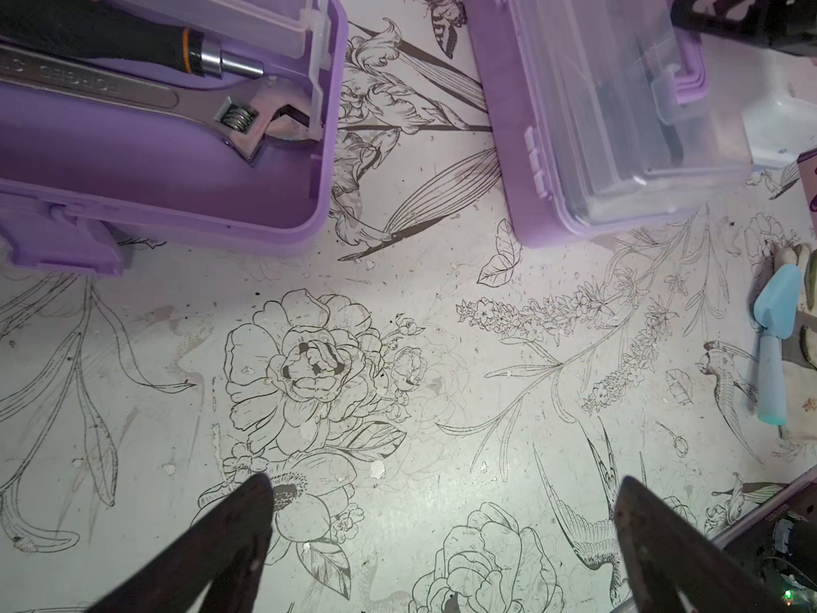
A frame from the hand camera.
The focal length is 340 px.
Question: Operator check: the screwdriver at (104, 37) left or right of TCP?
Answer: Left

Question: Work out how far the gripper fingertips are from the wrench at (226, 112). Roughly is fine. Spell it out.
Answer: Twenty-eight centimetres

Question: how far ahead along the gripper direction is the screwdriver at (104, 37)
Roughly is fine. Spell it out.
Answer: Eighteen centimetres

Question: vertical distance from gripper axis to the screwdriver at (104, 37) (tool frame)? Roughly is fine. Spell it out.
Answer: Up thirteen centimetres

